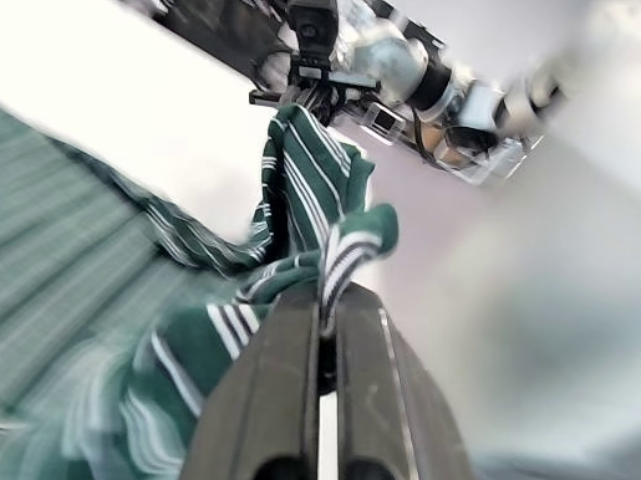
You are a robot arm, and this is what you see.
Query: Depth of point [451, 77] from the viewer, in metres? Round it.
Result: Roughly 0.47 metres.
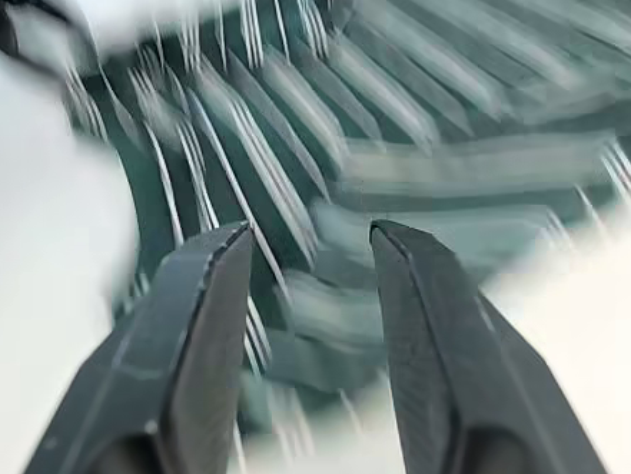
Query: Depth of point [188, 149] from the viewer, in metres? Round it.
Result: Roughly 0.27 metres.
